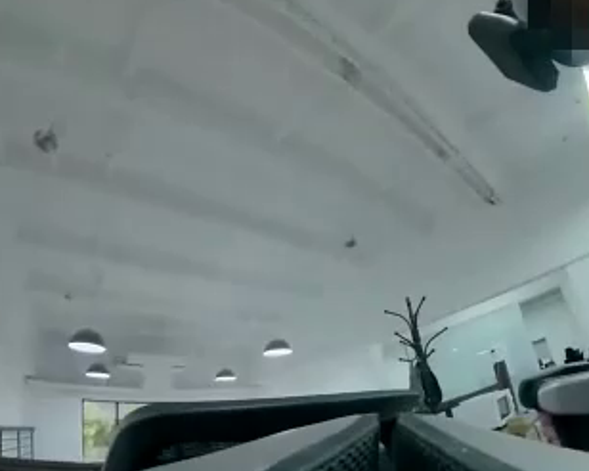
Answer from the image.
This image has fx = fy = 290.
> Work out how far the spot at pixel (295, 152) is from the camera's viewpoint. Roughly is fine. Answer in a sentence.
The depth is 11 ft.
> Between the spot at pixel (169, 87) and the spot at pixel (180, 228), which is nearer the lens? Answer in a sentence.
The spot at pixel (169, 87) is closer.
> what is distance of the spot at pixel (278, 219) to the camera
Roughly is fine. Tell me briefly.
Estimated at 15 ft.
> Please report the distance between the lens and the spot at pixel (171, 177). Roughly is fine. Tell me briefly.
Approximately 12 ft.
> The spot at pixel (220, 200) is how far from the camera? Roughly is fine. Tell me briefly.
About 14 ft.
